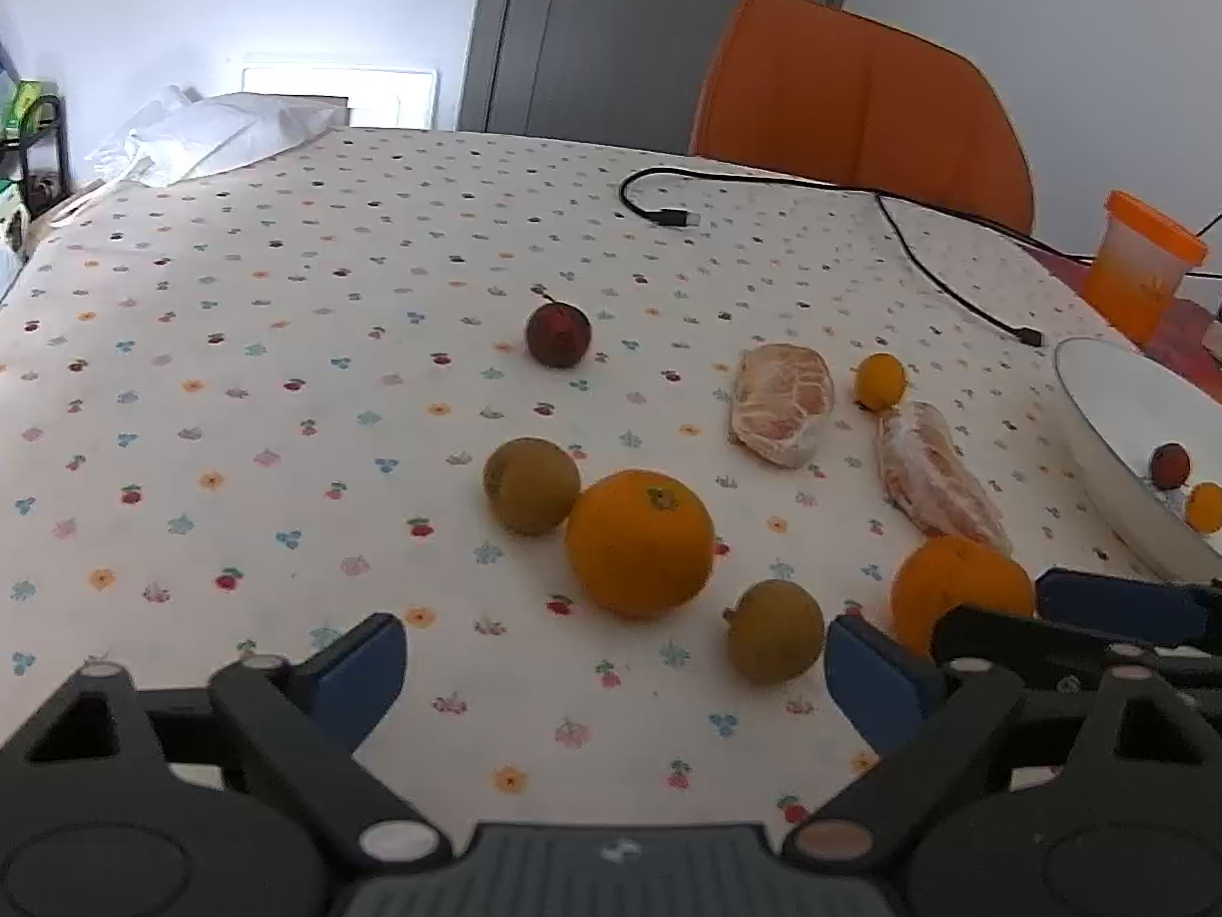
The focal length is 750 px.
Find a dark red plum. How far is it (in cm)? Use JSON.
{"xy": [558, 334], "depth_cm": 27.4}
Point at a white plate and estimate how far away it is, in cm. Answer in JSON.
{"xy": [1117, 401], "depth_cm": 34.9}
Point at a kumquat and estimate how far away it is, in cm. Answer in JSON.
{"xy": [883, 381], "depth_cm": 30.0}
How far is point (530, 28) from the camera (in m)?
1.50
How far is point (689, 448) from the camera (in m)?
0.26
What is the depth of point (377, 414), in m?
0.24
